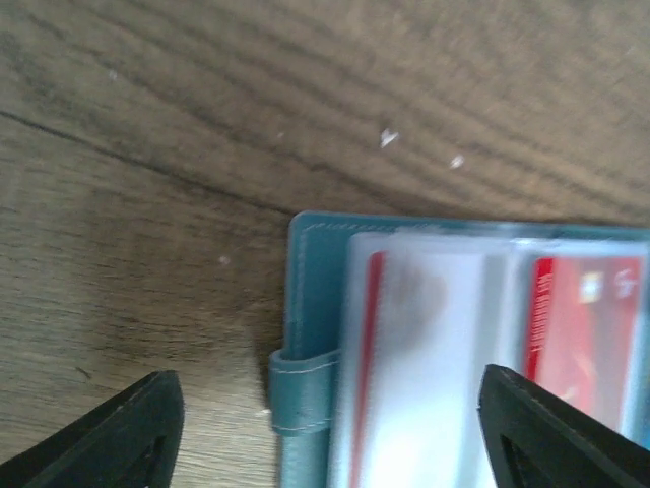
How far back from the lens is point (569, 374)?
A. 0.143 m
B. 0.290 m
A. 0.143 m
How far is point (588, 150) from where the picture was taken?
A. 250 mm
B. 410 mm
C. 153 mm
C. 153 mm
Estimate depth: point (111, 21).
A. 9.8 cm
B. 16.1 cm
A. 9.8 cm
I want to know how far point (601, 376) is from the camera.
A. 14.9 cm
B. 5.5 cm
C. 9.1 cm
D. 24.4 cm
A. 14.9 cm
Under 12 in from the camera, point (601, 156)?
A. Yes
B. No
A. Yes
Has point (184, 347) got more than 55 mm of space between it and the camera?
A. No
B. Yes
B. Yes
